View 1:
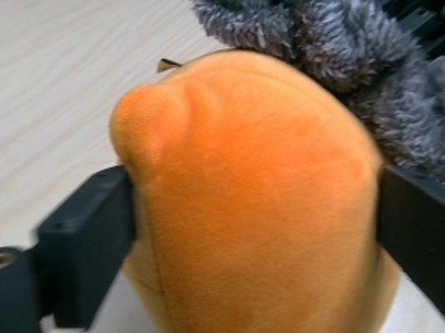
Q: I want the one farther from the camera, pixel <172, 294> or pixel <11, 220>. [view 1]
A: Pixel <11, 220>
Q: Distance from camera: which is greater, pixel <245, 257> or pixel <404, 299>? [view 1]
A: Pixel <404, 299>
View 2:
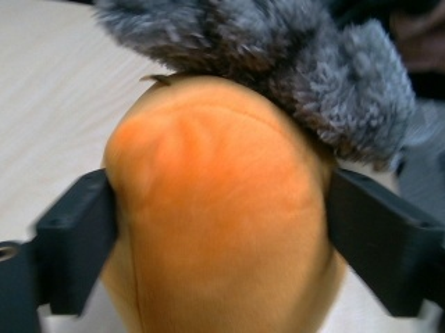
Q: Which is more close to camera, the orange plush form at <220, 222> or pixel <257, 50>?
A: The orange plush form at <220, 222>
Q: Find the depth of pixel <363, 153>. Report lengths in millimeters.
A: Approx. 105 mm
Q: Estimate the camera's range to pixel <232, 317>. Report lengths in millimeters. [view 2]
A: Approx. 83 mm
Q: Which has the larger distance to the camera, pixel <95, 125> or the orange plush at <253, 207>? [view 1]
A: Pixel <95, 125>
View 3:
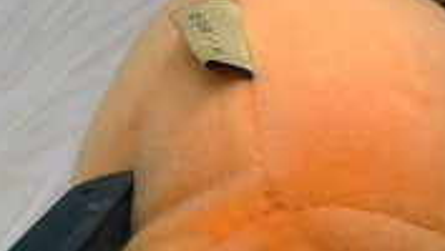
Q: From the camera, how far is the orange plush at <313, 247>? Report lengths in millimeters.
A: Approx. 70 mm
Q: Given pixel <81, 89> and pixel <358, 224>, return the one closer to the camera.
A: Pixel <358, 224>
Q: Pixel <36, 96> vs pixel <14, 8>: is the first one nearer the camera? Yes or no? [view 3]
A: Yes
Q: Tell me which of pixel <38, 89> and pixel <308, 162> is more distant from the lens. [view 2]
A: Pixel <38, 89>
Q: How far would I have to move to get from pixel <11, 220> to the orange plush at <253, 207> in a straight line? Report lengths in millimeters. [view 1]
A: Approx. 173 mm
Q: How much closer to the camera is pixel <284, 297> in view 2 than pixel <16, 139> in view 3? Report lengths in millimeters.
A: 159 mm
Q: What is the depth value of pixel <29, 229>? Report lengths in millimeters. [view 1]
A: Approx. 190 mm
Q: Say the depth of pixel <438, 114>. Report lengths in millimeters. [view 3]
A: Approx. 77 mm
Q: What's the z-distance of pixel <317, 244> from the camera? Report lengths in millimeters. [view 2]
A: Approx. 92 mm
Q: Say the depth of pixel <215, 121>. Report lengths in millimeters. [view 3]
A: Approx. 80 mm
